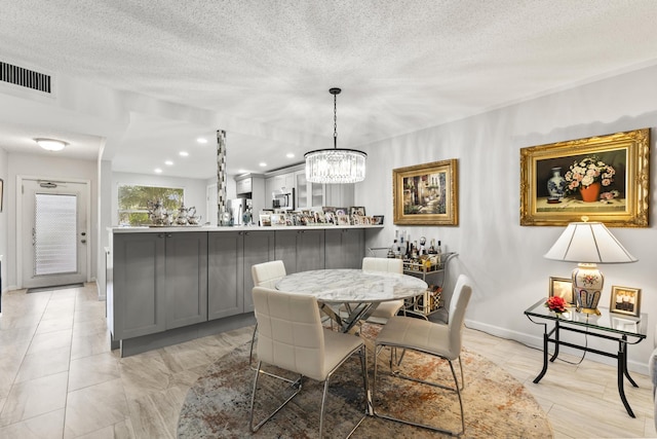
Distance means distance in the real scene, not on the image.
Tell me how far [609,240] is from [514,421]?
146 cm

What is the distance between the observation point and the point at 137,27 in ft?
6.35

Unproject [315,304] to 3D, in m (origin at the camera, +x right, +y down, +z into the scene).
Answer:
(-0.06, 0.42, 1.50)

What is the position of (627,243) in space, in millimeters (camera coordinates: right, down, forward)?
(2422, 191, 2469)

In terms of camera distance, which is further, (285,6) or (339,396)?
(339,396)

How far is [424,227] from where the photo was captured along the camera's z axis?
3.93 meters

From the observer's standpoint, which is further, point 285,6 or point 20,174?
point 20,174

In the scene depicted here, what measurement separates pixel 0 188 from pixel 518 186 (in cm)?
690

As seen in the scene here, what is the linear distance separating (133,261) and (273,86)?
6.60 ft

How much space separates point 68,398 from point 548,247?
4.03 meters

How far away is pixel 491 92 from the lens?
9.48 feet

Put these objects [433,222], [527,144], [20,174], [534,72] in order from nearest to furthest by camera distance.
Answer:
[534,72], [527,144], [433,222], [20,174]

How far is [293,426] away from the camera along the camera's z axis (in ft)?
5.85

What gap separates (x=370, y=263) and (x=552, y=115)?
7.25 ft

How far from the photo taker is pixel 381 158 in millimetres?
4453

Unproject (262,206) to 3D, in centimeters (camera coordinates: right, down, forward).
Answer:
(-145, -29, 666)

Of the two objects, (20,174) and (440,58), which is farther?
(20,174)

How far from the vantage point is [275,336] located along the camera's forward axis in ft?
5.42

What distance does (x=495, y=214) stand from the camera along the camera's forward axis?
3244 mm

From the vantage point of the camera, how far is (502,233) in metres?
3.19

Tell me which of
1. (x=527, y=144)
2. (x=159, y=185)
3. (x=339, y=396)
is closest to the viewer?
(x=339, y=396)

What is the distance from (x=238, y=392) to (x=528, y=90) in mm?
3560

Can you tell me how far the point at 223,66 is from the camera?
243cm
